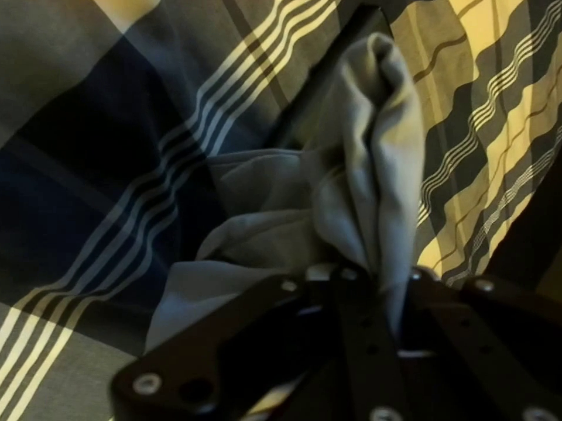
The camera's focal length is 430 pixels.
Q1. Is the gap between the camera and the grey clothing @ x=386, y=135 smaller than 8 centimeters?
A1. Nope

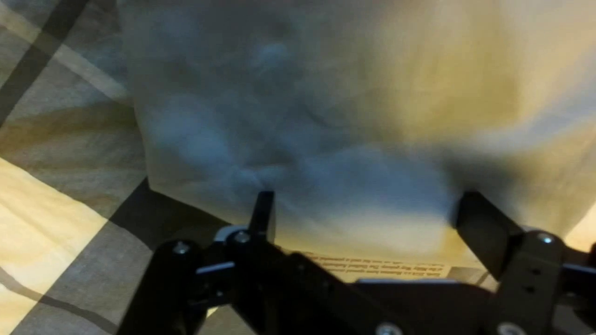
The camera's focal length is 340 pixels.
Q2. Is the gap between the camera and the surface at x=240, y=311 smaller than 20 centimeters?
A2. Yep

